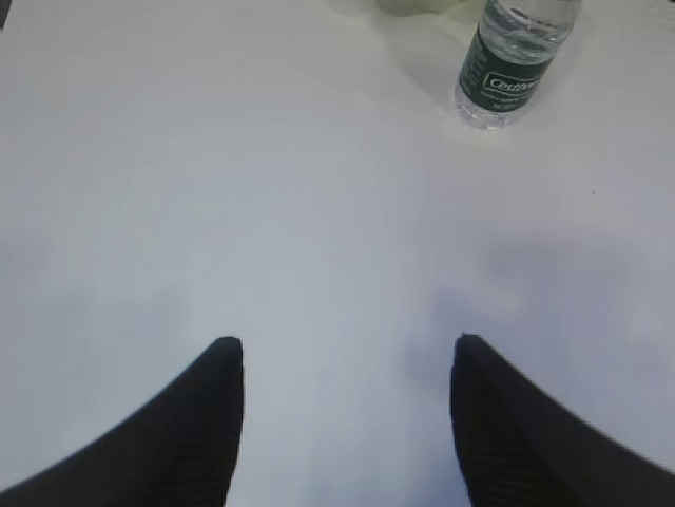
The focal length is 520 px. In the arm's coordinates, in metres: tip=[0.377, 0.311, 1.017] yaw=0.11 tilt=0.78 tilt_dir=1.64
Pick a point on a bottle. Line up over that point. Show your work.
Bottle: pixel (519, 37)
Going straight down, the gripper lands at: (325, 431)
Error right in the picture ≈ 0.117 m
Error up in the picture ≈ 0.235 m
Picture right, in the arm's axes = (cos(yaw), sin(yaw)) = (cos(0.11), sin(0.11)) = (0.994, 0.110)
Picture up, in the arm's axes = (-sin(yaw), cos(yaw)) = (-0.110, 0.994)
Move = error right × picture right + error up × picture up = 0.117 × (0.994, 0.110) + 0.235 × (-0.110, 0.994) = (0.090, 0.246) m
Goal = tip + move = (0.377, 0.311) + (0.090, 0.246) = (0.467, 0.557) m
Distance to move = √(0.090² + 0.246²) = 0.262 m
Lined up before the move (within 0.02 m)? 0.262 ≥ 0.02, so no
